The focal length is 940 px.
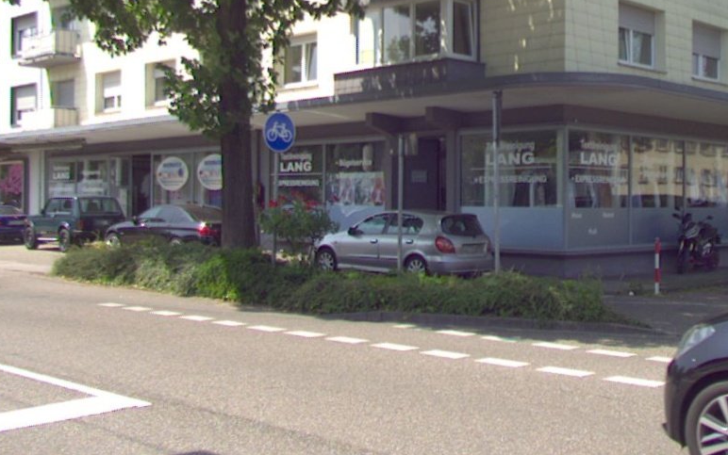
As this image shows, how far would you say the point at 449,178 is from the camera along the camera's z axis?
21.2 meters

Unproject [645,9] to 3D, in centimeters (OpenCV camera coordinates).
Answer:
(650, -488, 2104)

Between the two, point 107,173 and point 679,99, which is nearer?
point 679,99

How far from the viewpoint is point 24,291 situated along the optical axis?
1747 centimetres

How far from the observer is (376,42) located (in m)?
21.6

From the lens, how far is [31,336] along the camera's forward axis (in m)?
11.6

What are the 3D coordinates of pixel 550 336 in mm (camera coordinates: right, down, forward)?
(2335, 1325, 11672)

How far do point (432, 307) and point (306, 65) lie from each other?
49.3ft

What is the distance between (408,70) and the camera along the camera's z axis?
2114 centimetres

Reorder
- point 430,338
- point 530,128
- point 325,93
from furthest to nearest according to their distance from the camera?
point 325,93, point 530,128, point 430,338

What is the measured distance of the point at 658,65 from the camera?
21737 millimetres

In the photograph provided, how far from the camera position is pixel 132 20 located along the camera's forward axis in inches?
818

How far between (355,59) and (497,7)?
153 inches

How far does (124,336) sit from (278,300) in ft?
8.49

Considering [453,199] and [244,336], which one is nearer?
[244,336]

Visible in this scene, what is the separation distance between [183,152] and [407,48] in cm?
1002

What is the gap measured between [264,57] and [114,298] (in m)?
4.70

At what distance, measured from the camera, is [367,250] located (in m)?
18.5

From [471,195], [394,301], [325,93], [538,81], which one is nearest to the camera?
[394,301]

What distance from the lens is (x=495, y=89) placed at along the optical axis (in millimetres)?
17965

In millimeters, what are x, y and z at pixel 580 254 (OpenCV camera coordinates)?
(4491, 560, 19215)

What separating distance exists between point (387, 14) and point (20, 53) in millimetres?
23904

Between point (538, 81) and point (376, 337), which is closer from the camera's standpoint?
point (376, 337)
